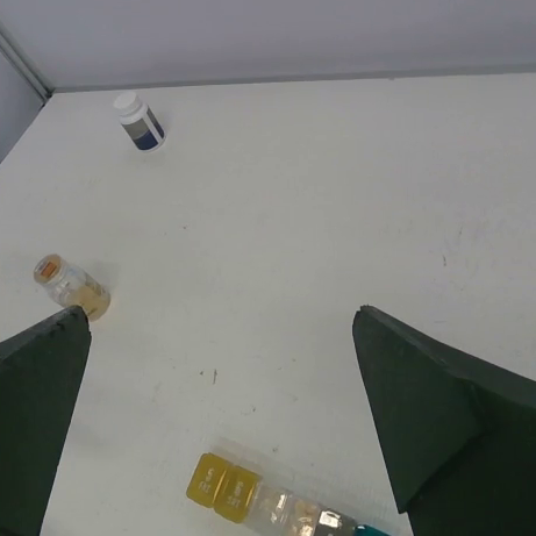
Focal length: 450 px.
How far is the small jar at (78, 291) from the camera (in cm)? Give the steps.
Actual span ~ 10.0 cm
Edge pixels: (37, 267), (107, 308)
Span in the image = sqrt((107 - 37)**2 + (308 - 267)**2) = 81 px
Depth = focal length * actual span / span in the image = 450 * 10.0 / 81 = 55.6 cm
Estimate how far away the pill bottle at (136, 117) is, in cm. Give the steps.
Actual span ~ 9.5 cm
Edge pixels: (120, 94), (156, 147)
Span in the image = sqrt((156 - 120)**2 + (147 - 94)**2) = 64 px
Depth = focal length * actual span / span in the image = 450 * 9.5 / 64 = 66.8 cm
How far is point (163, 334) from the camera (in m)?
0.53
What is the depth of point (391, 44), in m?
0.62
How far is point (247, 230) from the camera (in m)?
0.57
